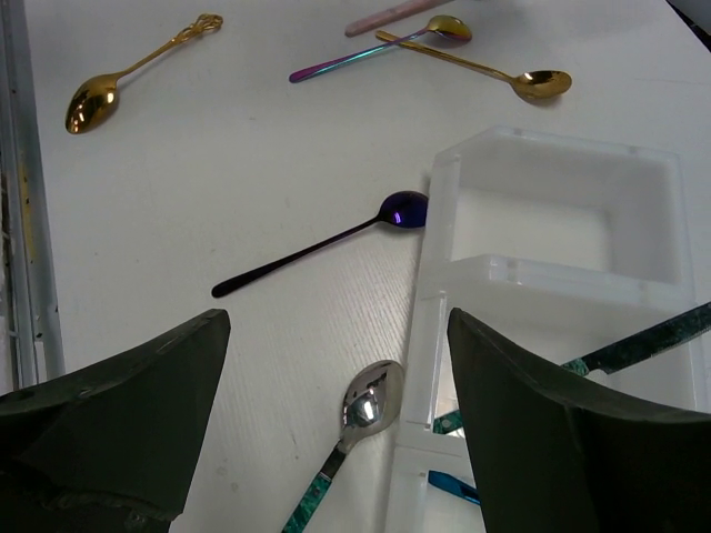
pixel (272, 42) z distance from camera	468 millimetres
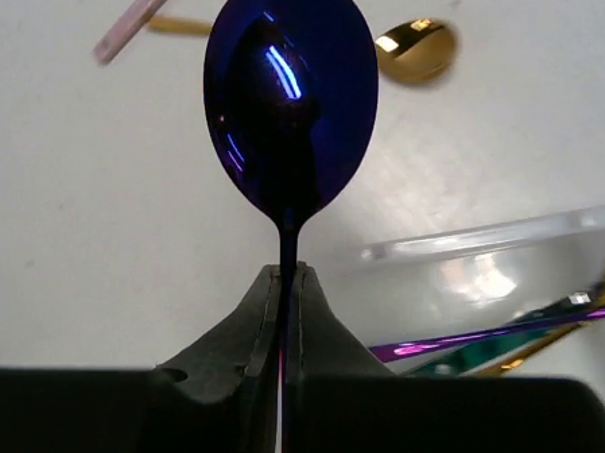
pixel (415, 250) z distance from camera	318 millimetres
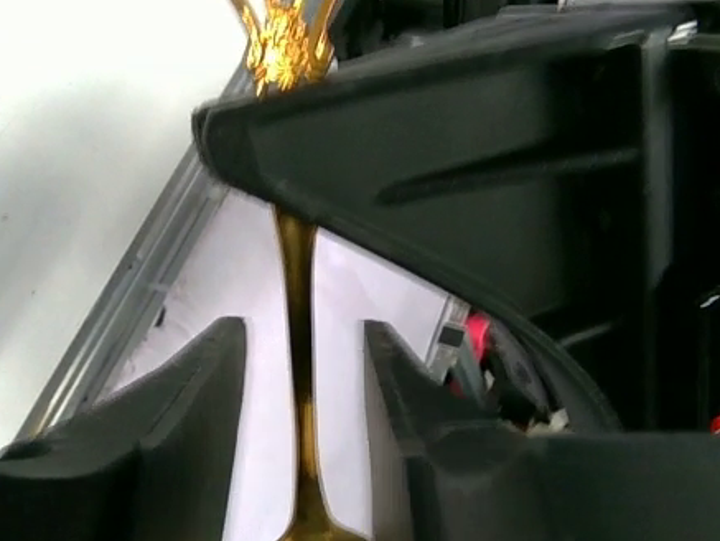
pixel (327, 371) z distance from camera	550 millimetres
